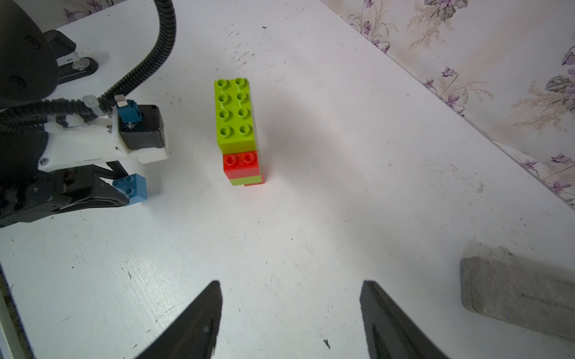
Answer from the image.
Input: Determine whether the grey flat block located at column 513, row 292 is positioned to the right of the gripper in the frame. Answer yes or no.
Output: Yes.
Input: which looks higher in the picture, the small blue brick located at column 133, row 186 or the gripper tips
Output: In the picture, the small blue brick located at column 133, row 186 appears higher than the gripper tips.
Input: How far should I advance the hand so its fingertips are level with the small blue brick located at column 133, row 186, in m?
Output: That'd be 0.179 m.
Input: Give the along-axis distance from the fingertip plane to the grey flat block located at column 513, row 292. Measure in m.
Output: Roughly 0.113 m ahead of the tips.
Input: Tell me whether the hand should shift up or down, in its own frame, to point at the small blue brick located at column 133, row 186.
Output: Shift down.
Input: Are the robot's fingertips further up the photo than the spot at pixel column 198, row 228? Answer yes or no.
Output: No.
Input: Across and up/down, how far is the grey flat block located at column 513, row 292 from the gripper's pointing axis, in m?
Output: Shift 0.290 m right and 0.154 m down.
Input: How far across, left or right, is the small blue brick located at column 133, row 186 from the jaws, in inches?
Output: 8.5 in left, approximately.
